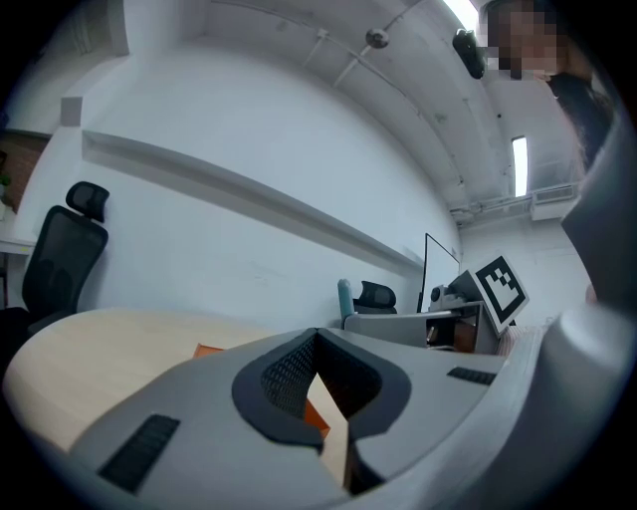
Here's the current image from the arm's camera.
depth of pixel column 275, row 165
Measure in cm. about 75.7 cm
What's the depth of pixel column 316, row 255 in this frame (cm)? about 100.4 cm
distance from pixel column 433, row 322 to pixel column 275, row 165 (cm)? about 91.6 cm
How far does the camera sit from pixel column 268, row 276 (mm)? about 841 mm
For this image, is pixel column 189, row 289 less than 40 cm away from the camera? no
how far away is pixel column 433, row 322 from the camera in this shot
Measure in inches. about 3.9 in
